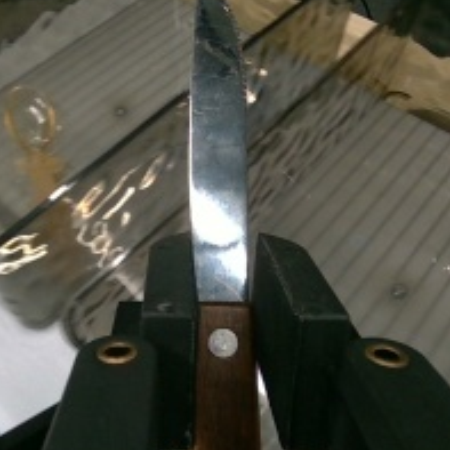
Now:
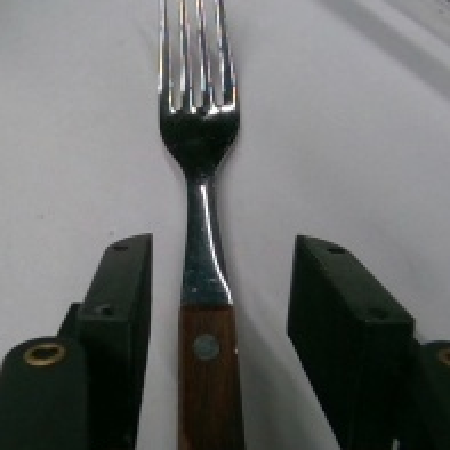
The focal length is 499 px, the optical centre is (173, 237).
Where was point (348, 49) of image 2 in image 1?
out of view
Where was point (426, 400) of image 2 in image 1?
on the gripper
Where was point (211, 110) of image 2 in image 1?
out of view
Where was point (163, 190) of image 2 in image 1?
out of view
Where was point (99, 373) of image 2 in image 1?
on the gripper
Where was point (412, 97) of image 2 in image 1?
out of view
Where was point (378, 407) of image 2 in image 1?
on the gripper
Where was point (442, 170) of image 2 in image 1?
out of view
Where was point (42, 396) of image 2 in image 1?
on the gripper
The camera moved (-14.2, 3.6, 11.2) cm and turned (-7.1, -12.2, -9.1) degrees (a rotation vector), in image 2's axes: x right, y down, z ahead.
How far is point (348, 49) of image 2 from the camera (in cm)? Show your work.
In image 1: out of view, so can't triangulate
Depth by eye ~ 15.4 cm
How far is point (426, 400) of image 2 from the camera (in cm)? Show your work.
In image 1: it moves with the camera, so can't triangulate
Depth by eye ~ 5.9 cm
